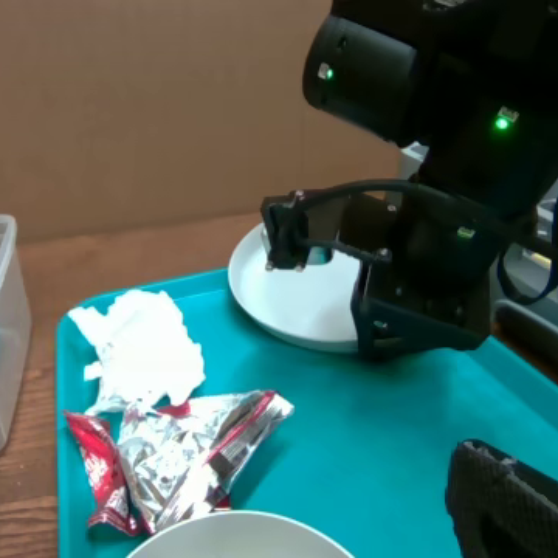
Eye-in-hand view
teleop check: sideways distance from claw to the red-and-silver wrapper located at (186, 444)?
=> Left 13 mm.
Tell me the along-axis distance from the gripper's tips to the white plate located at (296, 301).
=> 315 mm.
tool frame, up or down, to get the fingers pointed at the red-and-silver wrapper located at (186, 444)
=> Down.
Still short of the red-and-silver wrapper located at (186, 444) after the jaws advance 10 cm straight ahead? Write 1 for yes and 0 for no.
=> 1
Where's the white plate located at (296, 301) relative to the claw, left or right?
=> Right.
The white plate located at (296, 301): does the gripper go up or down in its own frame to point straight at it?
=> Down.
